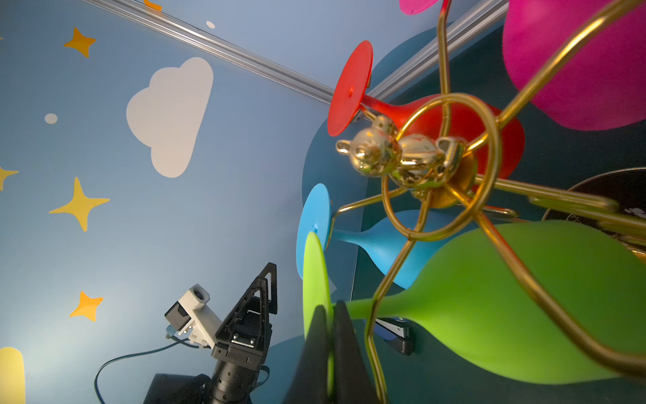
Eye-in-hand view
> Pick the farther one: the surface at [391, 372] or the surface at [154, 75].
the surface at [154, 75]
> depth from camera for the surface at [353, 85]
18.9 centimeters
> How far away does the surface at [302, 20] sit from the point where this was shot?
50.3 centimeters
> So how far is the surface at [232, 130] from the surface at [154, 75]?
21.9 centimeters
